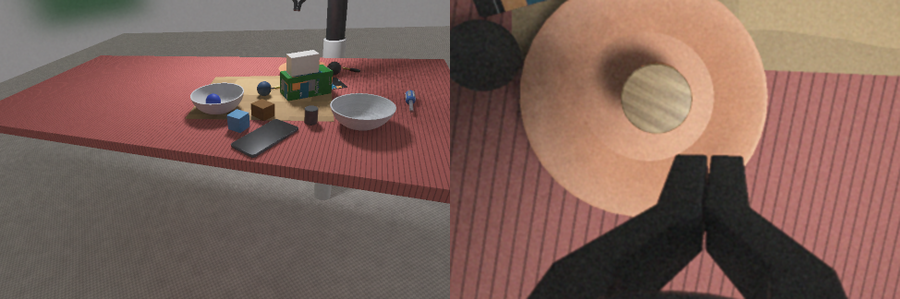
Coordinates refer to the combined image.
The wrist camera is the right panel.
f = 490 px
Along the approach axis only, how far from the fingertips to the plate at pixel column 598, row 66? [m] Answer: 0.175 meters
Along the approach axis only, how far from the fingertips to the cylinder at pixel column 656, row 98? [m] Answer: 0.129 meters
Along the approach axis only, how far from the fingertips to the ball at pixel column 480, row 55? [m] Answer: 0.134 meters
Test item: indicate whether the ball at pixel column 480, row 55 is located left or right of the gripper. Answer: Left
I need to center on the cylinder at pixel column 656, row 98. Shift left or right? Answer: Left
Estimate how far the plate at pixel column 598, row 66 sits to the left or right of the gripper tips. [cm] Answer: 8.8 centimeters left
